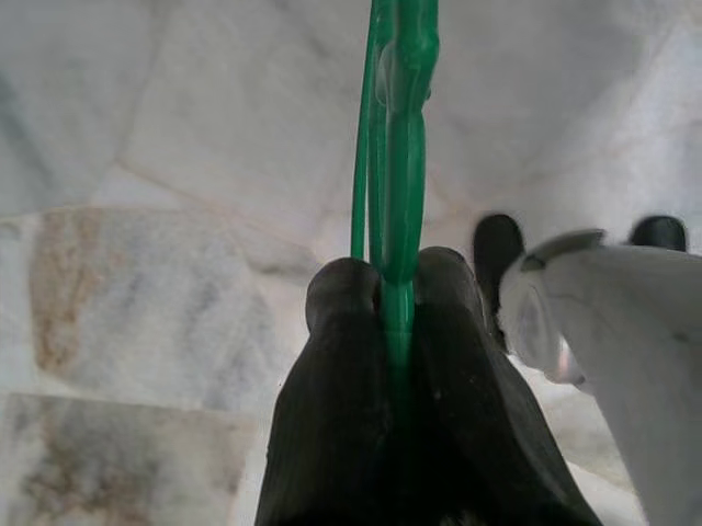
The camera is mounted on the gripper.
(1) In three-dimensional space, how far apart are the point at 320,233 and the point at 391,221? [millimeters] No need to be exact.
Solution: 571 mm.
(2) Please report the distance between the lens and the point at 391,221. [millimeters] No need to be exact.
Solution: 71 mm.
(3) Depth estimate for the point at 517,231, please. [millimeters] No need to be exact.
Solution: 592 mm.
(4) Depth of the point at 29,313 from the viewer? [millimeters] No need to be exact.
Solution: 713 mm.
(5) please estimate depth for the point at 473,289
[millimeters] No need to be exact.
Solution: 82 mm.
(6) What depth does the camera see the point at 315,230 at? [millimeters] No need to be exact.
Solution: 638 mm.
